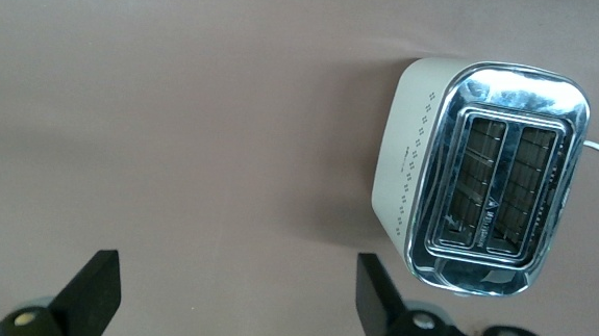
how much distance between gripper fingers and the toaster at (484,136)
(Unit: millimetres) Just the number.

356

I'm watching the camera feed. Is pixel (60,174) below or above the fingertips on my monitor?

above

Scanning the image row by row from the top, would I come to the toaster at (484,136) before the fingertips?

yes

